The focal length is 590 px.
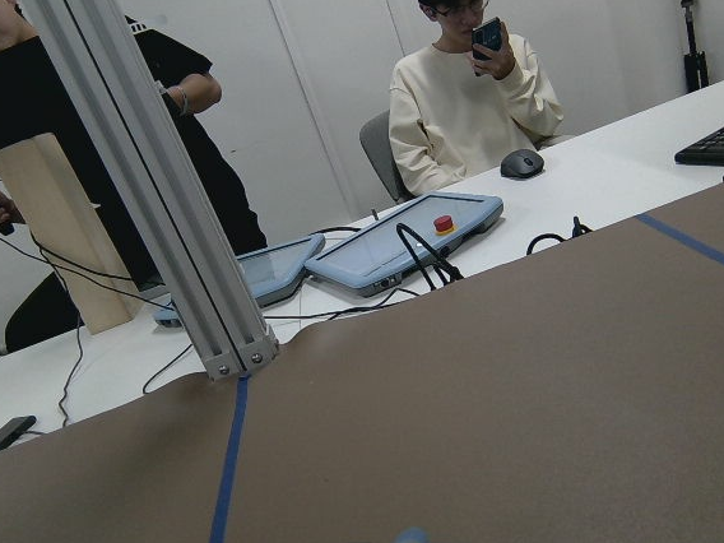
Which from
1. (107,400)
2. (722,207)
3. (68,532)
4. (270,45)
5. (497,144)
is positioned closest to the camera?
(68,532)

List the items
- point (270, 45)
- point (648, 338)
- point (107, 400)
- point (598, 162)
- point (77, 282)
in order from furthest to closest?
point (270, 45) → point (77, 282) → point (598, 162) → point (107, 400) → point (648, 338)

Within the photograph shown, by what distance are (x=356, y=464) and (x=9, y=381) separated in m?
1.012

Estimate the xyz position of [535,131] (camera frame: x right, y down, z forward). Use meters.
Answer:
(0.513, -0.413, 1.740)

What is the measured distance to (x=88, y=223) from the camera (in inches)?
46.51

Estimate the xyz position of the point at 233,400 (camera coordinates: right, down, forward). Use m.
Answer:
(-0.114, 0.115, 0.521)

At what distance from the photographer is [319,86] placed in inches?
94.54

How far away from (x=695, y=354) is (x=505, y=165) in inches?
33.67

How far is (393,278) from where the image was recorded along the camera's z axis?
0.882m

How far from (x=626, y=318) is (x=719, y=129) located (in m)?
0.769

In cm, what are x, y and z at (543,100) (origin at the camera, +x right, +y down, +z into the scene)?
(52.7, -49.8, 170.9)

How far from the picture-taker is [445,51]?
171.5cm

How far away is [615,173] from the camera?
0.993 meters

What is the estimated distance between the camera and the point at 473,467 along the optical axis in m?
0.350

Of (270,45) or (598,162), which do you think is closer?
(598,162)

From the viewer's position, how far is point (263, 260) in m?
1.151

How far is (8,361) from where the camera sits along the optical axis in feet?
4.116

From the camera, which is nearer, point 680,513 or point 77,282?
point 680,513

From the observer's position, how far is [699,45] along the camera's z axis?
2.170 m

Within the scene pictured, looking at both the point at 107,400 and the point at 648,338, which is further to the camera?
the point at 107,400

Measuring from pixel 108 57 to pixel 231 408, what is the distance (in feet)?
0.999

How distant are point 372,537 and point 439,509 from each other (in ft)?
0.130

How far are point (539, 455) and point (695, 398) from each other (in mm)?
93
